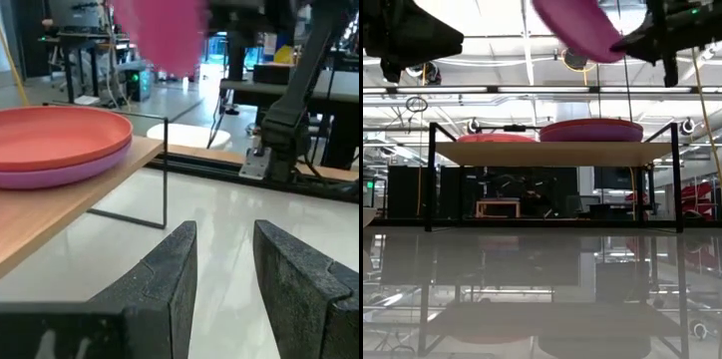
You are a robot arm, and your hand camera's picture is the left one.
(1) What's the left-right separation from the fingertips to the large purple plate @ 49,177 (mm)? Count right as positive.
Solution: -143
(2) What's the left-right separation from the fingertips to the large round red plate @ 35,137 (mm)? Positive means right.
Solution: -216
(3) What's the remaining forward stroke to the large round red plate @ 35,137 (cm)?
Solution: 30.8
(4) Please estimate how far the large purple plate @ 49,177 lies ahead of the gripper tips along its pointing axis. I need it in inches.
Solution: 7.0
